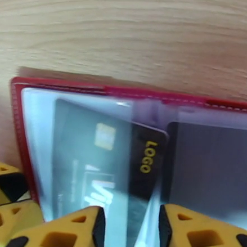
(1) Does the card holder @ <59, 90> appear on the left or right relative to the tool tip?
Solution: left
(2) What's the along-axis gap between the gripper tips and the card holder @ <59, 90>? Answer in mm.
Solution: 43 mm
